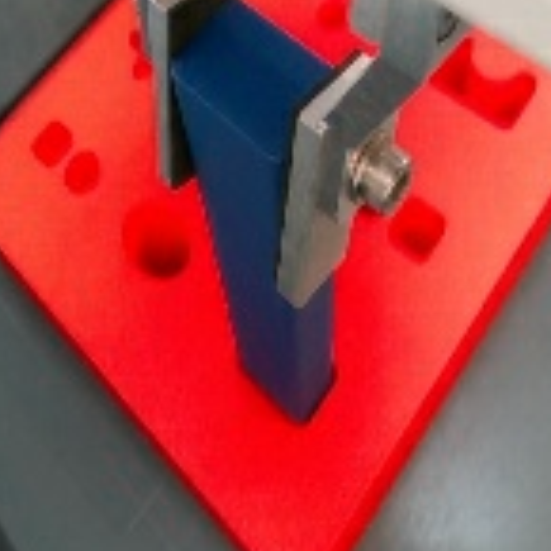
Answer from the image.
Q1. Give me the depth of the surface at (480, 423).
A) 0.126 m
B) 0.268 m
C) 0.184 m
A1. B

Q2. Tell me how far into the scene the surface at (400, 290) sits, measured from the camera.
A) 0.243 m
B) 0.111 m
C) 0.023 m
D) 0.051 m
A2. A

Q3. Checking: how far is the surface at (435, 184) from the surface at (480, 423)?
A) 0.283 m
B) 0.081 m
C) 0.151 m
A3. B

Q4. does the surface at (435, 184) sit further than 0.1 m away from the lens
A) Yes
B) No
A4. A

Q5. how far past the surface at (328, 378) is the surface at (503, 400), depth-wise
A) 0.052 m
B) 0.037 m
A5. A

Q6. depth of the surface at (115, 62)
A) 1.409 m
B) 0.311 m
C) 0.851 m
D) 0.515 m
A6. B

